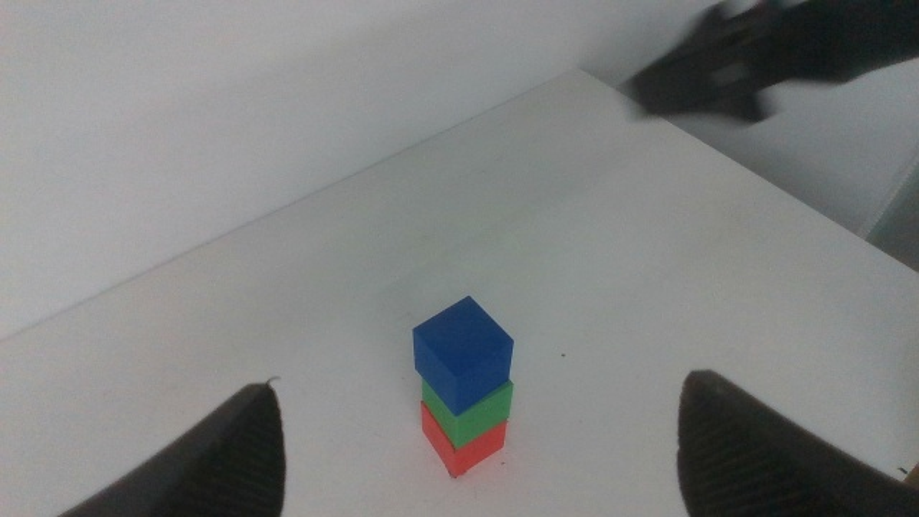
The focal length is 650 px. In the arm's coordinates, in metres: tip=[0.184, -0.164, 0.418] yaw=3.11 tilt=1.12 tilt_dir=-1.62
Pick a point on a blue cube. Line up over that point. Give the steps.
Blue cube: pixel (464, 346)
Spot straight below the gripper: below the image
Gap right in the image ≈ 0.004 m
Gap up in the image ≈ 0.190 m
Image right, in the arm's axes = (cos(yaw), sin(yaw)) = (cos(3.11), sin(3.11)) = (-1.000, 0.032)
Image up, in the arm's axes = (-sin(yaw), cos(yaw)) = (-0.032, -1.000)
Move = gap right × image right + gap up × image up = 0.004 × (-1.000, 0.032) + 0.190 × (-0.032, -1.000) = (-0.010, -0.190) m
Target = tip + move = (0.184, -0.164) + (-0.010, -0.190) = (0.174, -0.354) m
Distance to move = √((-0.010)² + (-0.190)²) = 0.190 m
Lined up before the move (within 0.02 m)? 0.190 ≥ 0.02, so no
